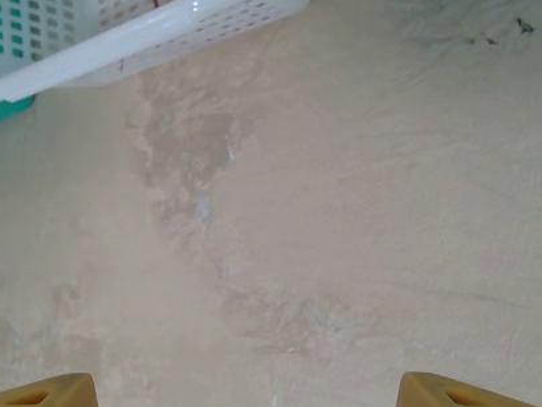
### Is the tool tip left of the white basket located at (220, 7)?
No

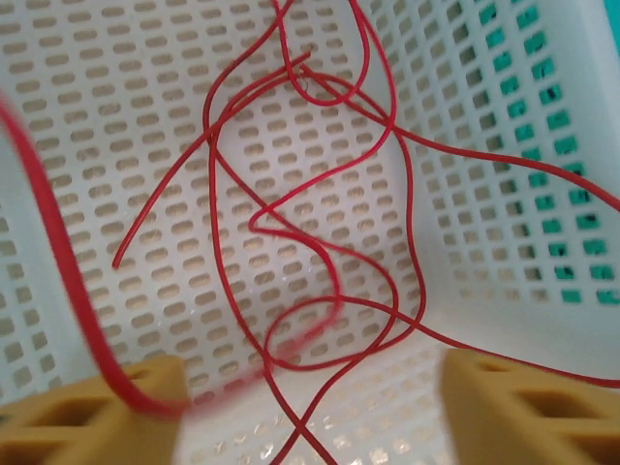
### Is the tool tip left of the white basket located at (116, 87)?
No

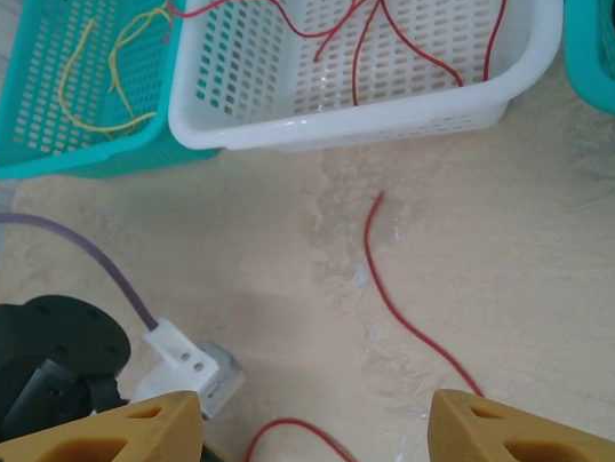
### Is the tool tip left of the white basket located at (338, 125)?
Yes

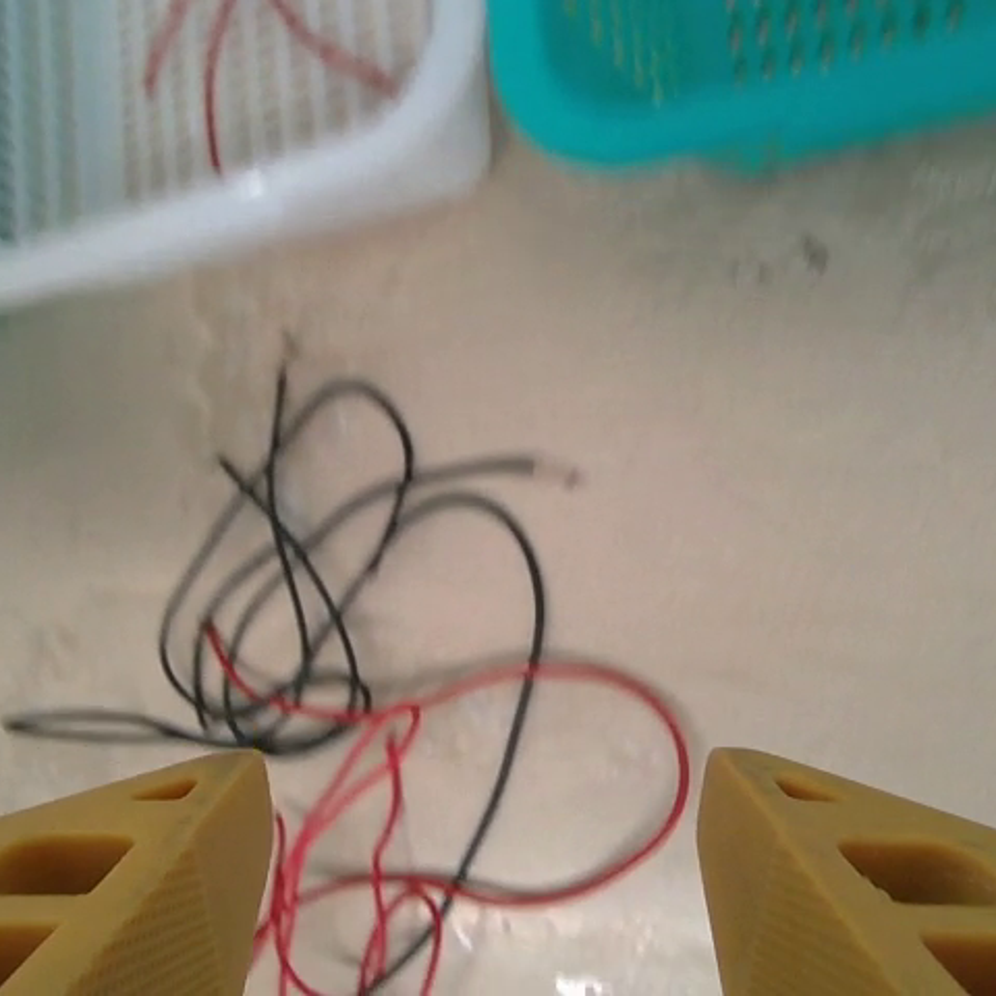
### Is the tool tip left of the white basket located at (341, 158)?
No

